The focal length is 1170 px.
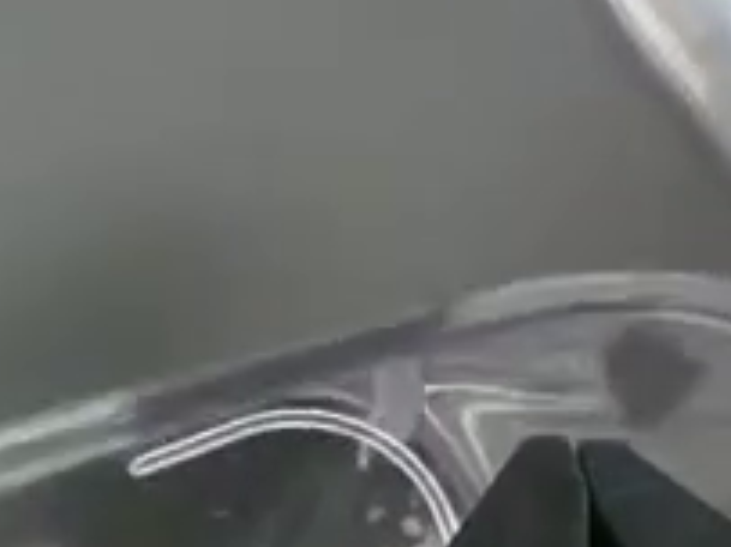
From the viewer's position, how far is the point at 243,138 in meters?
0.16

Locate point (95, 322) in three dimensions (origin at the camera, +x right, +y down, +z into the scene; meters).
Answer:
(-0.036, 0.007, 0.159)

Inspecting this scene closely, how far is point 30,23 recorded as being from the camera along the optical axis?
15.6 centimetres

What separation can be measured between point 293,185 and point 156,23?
0.093 feet

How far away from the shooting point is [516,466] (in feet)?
0.32

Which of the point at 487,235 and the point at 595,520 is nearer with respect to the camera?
the point at 595,520

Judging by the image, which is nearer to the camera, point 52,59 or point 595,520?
point 595,520

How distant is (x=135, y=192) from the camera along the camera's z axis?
0.16m

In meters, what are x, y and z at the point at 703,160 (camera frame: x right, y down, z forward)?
(0.052, -0.018, 0.177)

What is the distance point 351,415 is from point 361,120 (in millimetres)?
42

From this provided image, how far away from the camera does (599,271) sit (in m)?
0.17

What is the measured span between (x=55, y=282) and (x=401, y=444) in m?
0.05

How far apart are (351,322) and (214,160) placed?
1.16 inches

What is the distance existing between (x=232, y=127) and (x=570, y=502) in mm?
90

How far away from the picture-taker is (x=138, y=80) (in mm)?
160

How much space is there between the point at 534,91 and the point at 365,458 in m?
0.06

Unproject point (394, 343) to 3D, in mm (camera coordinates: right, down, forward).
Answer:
(4, 10, 168)

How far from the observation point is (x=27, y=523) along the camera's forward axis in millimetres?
158

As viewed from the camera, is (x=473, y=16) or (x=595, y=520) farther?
(x=473, y=16)

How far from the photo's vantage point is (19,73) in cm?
15.6

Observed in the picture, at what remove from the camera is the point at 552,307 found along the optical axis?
0.567ft
